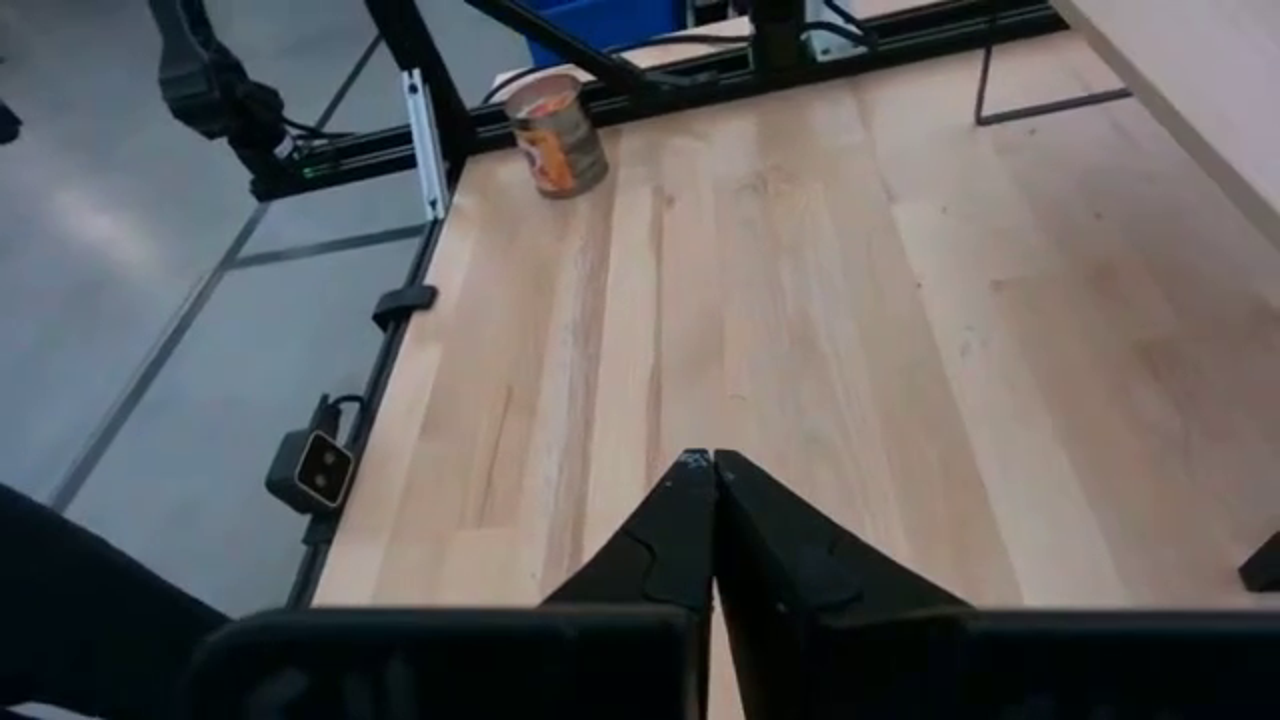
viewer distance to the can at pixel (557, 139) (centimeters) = 60
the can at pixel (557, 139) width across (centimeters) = 7
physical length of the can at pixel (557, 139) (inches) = 4
